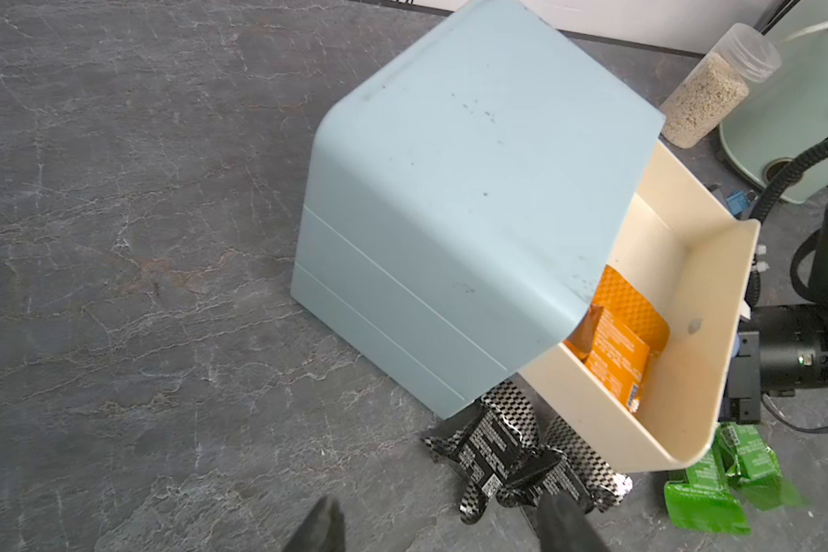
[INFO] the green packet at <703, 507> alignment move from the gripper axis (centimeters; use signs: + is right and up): (19.3, -22.1)
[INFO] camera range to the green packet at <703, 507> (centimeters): 33.8
